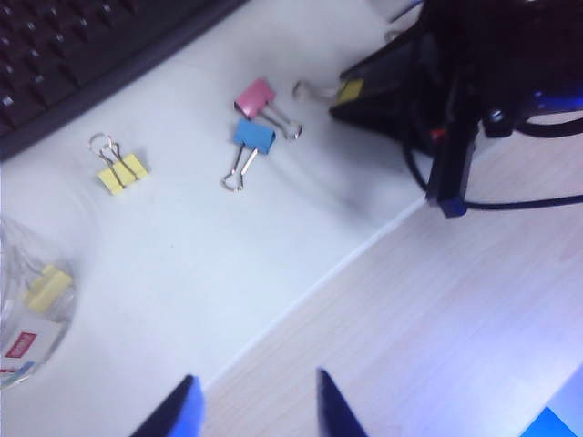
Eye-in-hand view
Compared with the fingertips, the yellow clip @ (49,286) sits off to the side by 13 cm left.
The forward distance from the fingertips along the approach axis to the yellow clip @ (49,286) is 12 cm.
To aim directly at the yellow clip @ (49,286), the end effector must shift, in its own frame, down.
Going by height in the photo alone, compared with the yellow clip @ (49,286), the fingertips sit lower.
